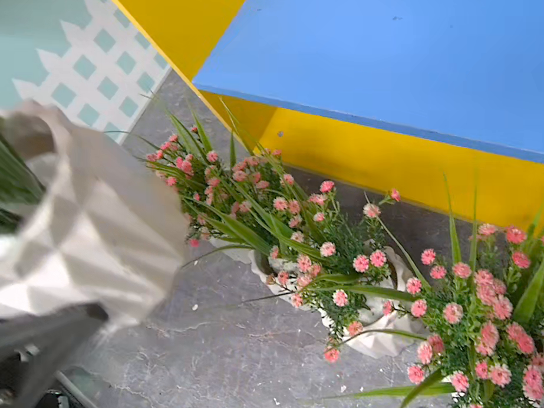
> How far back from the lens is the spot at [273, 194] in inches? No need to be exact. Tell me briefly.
From the viewpoint of this photo, the spot at [273, 194] is 13 inches away.
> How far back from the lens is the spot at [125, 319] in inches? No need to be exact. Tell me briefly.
From the viewpoint of this photo, the spot at [125, 319] is 8 inches away.
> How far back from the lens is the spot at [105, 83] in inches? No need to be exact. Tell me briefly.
From the viewpoint of this photo, the spot at [105, 83] is 33 inches away.
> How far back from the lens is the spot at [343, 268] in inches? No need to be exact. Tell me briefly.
From the viewpoint of this photo, the spot at [343, 268] is 11 inches away.
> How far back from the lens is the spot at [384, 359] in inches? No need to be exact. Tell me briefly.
From the viewpoint of this photo, the spot at [384, 359] is 15 inches away.
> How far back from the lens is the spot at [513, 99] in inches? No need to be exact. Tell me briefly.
From the viewpoint of this photo, the spot at [513, 99] is 11 inches away.
